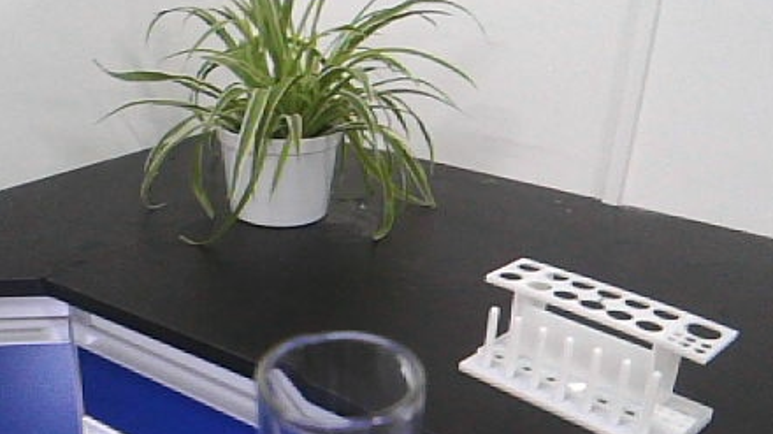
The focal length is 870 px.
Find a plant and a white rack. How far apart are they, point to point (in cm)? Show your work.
Plant: at (287, 79), depth ≈ 108.7 cm
White rack: at (610, 383), depth ≈ 81.4 cm
Difference across the image ≈ 48.2 cm
Depth difference = 108.7 − 81.4 = 27.3 cm
Distance = √(difference across the image² + depth difference²) = √(48.2² + 27.3²) = 55.4 cm
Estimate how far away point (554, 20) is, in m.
1.310
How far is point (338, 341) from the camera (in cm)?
10.4
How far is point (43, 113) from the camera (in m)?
1.306
